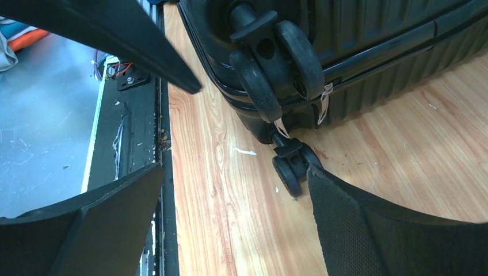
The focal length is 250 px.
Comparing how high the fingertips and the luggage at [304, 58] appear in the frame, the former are lower.
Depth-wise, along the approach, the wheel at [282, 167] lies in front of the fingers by 0.065 m.
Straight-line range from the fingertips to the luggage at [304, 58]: 0.075 m.
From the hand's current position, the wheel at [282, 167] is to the right.
